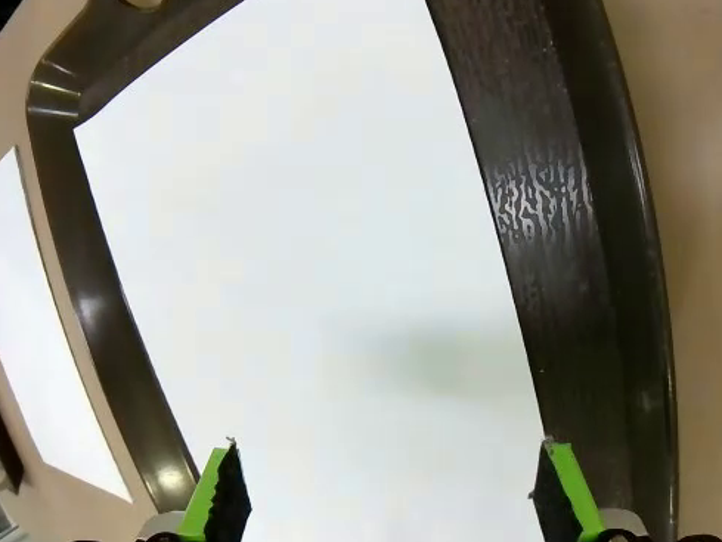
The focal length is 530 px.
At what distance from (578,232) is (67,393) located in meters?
0.406

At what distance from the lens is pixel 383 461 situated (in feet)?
0.681

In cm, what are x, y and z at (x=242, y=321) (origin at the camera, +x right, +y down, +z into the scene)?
(-5.2, 2.2, 23.0)

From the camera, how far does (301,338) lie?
212mm

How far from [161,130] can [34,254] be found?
20.4 cm

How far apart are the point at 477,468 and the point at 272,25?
0.179 meters

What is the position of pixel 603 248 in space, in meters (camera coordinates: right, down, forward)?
(0.069, -0.007, 0.141)

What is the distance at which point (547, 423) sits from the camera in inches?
6.47

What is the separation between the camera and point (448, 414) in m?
0.184

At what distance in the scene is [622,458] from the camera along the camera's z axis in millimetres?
152

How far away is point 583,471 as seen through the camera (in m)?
0.160

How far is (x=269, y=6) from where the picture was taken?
17.9 centimetres

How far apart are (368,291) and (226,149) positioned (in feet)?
0.271

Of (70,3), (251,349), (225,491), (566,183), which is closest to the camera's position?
(225,491)

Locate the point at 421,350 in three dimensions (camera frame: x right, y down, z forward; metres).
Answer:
(0.021, 0.028, 0.183)

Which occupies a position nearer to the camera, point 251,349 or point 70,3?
point 251,349

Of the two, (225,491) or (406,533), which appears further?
(406,533)

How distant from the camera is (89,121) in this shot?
0.257 m

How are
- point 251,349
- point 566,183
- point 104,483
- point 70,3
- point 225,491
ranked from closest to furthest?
point 225,491 → point 566,183 → point 251,349 → point 70,3 → point 104,483

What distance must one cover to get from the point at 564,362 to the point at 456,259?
47mm

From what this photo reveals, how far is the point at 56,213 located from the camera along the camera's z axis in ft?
0.873

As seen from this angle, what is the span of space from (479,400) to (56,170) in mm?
253

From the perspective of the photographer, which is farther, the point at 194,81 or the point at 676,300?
the point at 194,81
